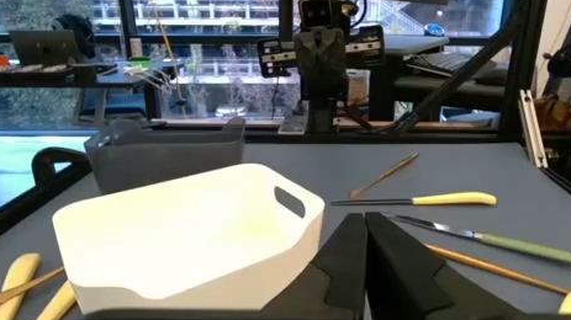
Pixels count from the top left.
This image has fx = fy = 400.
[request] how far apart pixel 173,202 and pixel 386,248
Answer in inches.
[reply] 13.8 in.
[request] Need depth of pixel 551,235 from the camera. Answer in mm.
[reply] 434 mm.
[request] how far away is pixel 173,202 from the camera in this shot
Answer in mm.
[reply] 406 mm.
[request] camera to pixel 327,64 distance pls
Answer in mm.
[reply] 551 mm.
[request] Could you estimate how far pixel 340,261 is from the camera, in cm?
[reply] 7.5 cm.
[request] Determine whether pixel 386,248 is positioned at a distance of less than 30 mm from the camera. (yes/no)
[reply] No.
